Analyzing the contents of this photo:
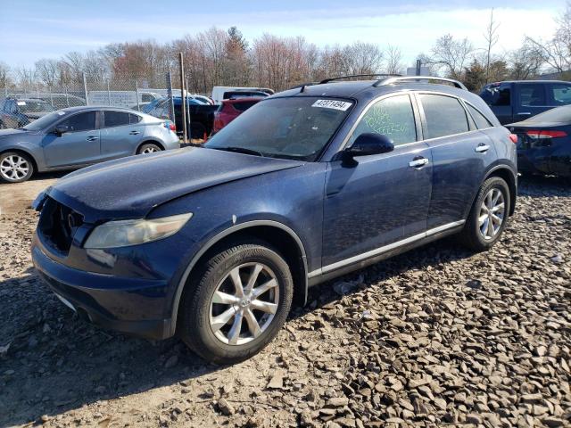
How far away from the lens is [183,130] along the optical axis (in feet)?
48.3

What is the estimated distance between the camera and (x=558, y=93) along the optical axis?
11.2 meters

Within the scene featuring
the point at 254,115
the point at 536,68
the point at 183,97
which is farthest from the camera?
the point at 536,68

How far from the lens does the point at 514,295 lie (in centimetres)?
378

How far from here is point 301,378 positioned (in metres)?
2.78

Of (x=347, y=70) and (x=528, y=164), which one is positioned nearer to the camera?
(x=528, y=164)

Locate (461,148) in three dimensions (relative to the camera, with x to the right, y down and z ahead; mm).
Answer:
(1638, -609, 4238)

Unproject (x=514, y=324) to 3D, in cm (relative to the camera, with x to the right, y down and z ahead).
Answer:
(167, 80, 333)

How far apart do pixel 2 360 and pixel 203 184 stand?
1766mm

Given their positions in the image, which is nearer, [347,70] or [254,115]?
[254,115]

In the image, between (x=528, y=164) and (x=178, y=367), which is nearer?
(x=178, y=367)

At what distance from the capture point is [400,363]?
287 centimetres

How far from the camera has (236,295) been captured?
2.81 metres

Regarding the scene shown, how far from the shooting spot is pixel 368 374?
2.78 metres

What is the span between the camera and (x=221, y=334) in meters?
2.79

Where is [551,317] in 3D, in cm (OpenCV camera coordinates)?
(199, 78, 341)

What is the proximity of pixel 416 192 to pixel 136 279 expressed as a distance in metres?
2.39

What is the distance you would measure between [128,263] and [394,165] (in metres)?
2.19

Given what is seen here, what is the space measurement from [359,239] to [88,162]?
7521 millimetres

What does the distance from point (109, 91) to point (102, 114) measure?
9.40 m

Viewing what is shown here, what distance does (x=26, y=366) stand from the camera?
292 cm

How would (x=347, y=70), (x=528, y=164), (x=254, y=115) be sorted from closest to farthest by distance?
(x=254, y=115)
(x=528, y=164)
(x=347, y=70)

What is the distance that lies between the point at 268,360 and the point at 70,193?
1.68 meters
